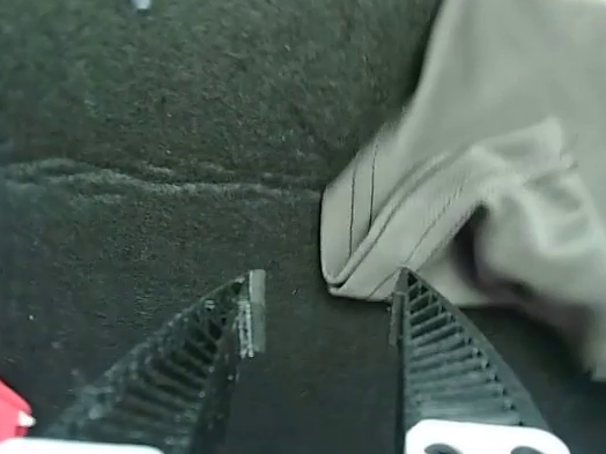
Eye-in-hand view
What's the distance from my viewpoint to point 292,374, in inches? 7 inches
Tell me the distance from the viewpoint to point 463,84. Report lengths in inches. 7 inches
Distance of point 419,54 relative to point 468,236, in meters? 0.06 meters
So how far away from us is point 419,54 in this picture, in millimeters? 168 millimeters
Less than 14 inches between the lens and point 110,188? Yes
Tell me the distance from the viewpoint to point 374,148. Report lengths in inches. 7 inches
